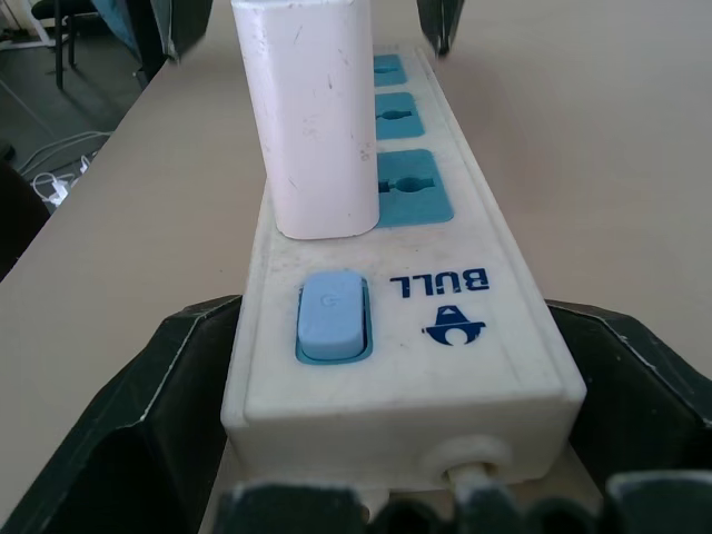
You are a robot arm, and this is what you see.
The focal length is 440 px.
### How far from the camera would you say point <467, 424> is? (Unit: cm) A rough figure will do.
7 cm

### Please verify whether the lens is less than 3 cm from point <552, 468>.
nope

### Report the depth value at point <434, 395>. (Unit: cm) A rough figure will do.
6 cm

### What's the distance to point <198, 327> from the camera position? (Unit: cm) A rough figure will do.
7 cm

### Need depth of point <433, 176> from the camera. (Unit: cm) A rough figure will do.
10 cm

### What is the depth value of point <391, 330>? (Unit: cm) A rough figure will do.
7 cm

